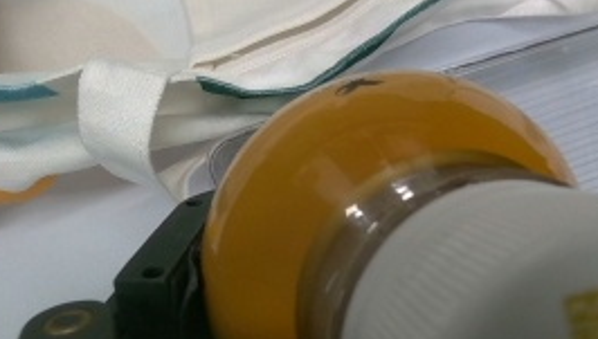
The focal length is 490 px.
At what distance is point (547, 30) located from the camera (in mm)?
263

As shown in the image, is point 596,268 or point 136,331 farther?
point 136,331

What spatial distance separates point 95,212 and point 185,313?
0.564 ft

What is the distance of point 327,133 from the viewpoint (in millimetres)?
83

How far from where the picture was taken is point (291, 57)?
7.14 inches

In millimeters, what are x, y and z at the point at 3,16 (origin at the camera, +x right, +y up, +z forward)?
(-130, 67, 228)

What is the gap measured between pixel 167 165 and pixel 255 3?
0.311 ft

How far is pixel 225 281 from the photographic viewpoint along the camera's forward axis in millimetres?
86

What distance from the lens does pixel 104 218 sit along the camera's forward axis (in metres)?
0.241

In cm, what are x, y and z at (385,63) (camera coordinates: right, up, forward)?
(4.6, 5.5, 25.6)

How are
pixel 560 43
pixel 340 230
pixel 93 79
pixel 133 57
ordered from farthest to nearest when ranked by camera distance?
pixel 560 43 → pixel 133 57 → pixel 93 79 → pixel 340 230

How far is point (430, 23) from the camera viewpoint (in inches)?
10.05

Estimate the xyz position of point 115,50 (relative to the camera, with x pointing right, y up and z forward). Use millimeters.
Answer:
(-84, 55, 236)

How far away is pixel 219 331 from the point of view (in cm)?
8.9

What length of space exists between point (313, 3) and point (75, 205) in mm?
145

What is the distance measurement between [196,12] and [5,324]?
174mm

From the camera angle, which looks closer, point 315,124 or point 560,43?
point 315,124

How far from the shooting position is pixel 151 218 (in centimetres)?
24.4

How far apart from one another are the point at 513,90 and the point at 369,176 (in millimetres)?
220

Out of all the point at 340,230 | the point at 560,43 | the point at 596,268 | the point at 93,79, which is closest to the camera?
the point at 596,268

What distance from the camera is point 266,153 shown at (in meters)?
0.086

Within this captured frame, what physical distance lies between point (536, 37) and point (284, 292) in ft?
0.801

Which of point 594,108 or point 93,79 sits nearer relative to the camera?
point 93,79
